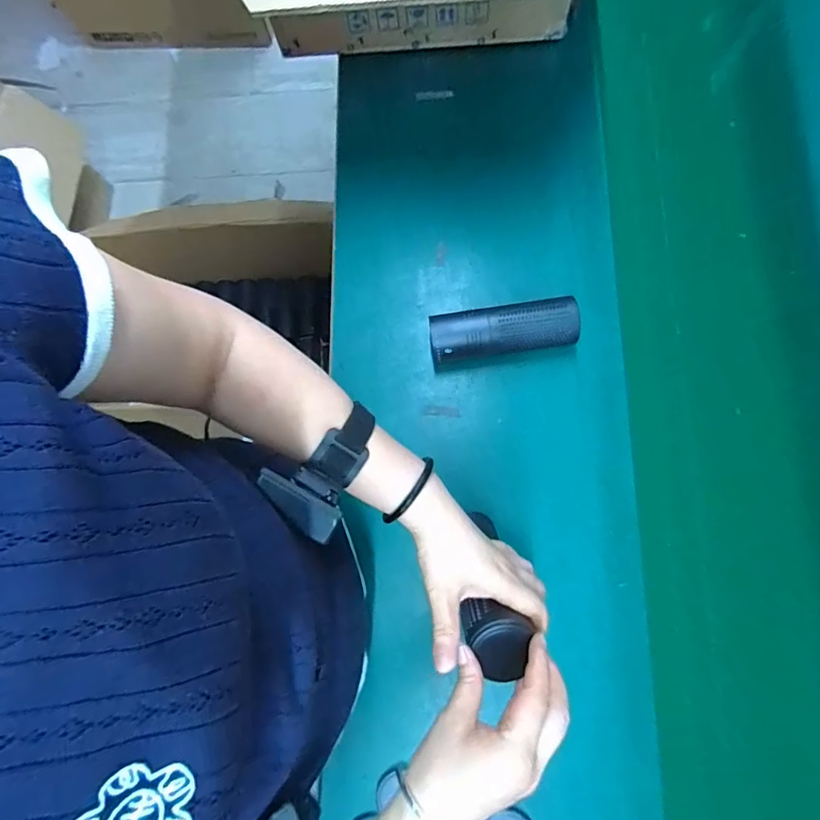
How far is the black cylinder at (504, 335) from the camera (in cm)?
53.6
